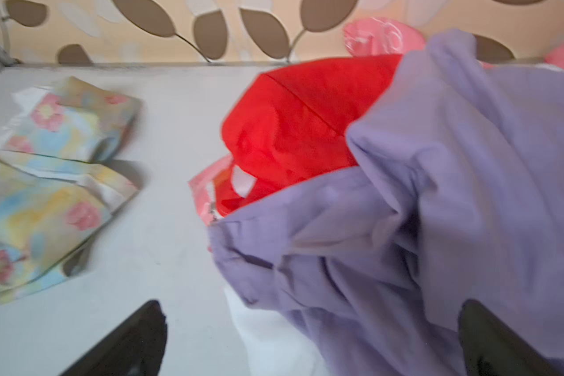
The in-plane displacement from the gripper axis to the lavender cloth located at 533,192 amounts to 0.14 m to the right and 0.02 m down.
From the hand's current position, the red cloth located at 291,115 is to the left.
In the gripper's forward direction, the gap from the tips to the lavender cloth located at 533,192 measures 0.09 m.
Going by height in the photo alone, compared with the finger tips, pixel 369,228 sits higher.
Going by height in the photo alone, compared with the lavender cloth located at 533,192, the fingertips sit lower.
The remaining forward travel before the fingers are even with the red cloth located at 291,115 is 0.19 m.
